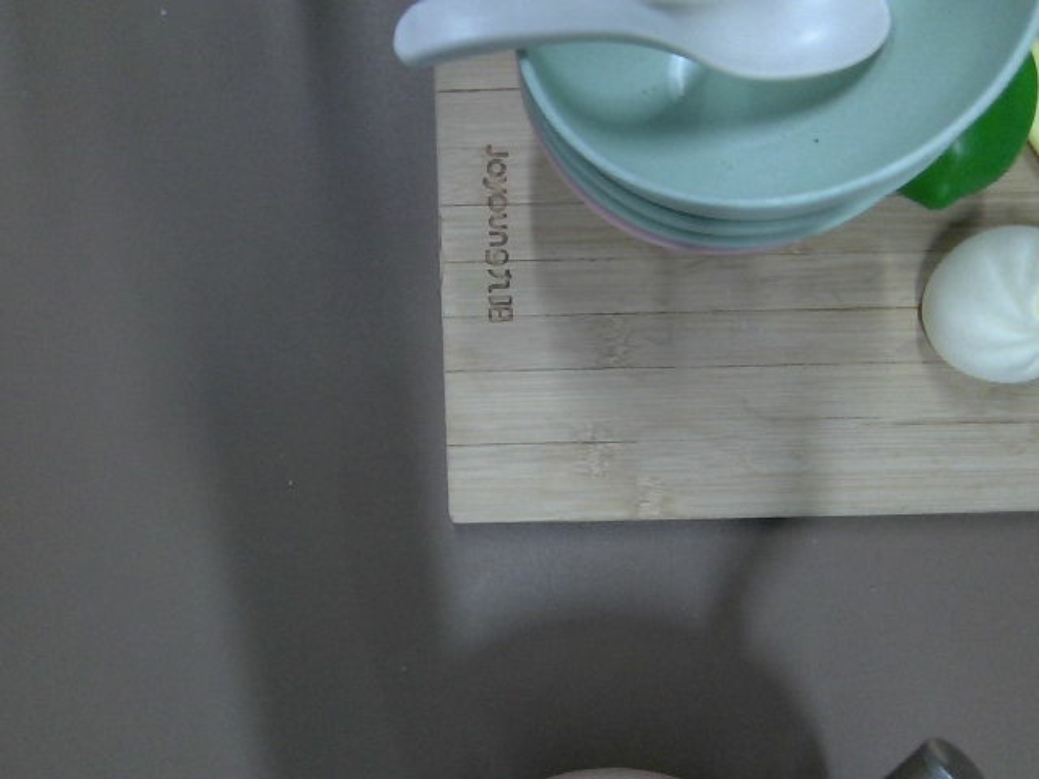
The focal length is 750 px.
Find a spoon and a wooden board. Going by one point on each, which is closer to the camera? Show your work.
Spoon: at (752, 39), depth ≈ 23.2 cm
Wooden board: at (637, 382), depth ≈ 31.4 cm
Compare the depths: 23.2 < 31.4
Closer: spoon
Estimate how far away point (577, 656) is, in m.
0.332
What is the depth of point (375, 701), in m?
0.337
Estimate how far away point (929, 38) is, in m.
0.221
